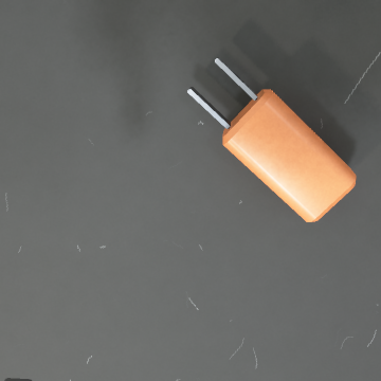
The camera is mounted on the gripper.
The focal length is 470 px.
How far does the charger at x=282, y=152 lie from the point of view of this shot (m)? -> 0.144 metres.
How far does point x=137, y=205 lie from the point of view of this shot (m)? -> 0.175 metres.
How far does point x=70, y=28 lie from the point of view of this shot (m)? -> 0.157 metres.
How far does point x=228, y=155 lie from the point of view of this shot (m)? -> 0.165 metres.
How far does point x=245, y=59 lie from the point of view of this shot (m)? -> 0.154 metres.
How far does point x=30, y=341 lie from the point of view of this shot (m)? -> 0.199 metres.
